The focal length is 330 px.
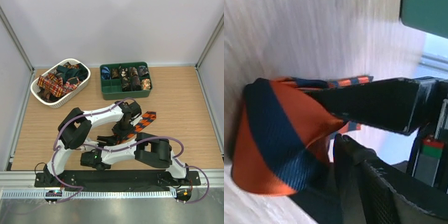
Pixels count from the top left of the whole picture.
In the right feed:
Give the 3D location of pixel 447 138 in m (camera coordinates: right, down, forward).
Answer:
(0.044, 0.011, 0.141)

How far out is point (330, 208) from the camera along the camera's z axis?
15.3cm

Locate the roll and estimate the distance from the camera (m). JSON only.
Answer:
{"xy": [280, 142], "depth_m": 0.148}

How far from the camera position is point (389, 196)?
0.083m

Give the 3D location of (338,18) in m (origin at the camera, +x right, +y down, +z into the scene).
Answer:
(0.002, -0.069, 0.246)

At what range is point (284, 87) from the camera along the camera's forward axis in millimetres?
157

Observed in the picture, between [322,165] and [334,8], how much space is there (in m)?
0.123

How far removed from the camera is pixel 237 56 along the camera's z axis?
145mm

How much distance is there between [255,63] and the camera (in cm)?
16.1

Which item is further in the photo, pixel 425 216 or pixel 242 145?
pixel 242 145

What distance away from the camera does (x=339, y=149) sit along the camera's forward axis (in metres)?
0.141

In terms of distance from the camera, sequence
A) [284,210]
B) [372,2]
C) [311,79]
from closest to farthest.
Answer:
[311,79]
[284,210]
[372,2]

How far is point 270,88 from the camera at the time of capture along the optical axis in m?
0.155

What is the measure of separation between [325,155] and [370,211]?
69 mm

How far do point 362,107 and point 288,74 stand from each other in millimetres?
69

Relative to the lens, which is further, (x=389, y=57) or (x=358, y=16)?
(x=389, y=57)

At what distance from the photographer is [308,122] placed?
15.2 centimetres

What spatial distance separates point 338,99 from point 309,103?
0.013 metres
